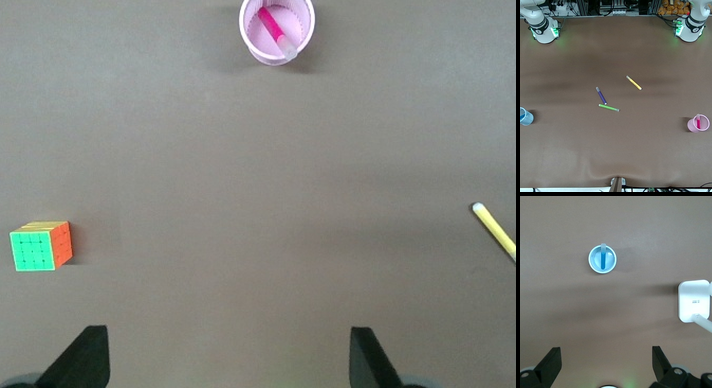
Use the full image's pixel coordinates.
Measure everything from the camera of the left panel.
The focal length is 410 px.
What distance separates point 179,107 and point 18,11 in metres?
0.26

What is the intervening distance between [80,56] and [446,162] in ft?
1.84

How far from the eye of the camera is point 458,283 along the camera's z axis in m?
0.65

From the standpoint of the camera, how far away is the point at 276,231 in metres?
0.64

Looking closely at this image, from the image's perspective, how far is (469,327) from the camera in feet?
2.17

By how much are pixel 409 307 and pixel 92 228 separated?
52.1cm

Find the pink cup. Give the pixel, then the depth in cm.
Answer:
[303,11], 52.1 cm

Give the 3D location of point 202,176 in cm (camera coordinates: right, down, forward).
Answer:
(-8.4, -2.6, 62.2)

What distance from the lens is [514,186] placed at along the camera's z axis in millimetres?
616

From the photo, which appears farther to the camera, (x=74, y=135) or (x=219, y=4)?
(x=74, y=135)

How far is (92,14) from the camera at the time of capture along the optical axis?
579 mm

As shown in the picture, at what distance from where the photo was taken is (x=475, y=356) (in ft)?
2.21

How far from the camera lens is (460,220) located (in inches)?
24.74

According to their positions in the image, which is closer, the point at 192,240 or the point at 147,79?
the point at 147,79

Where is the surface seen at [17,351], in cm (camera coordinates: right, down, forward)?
(-41.1, 26.8, 68.9)

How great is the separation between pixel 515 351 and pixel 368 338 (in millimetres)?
690

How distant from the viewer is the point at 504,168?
2.005 feet
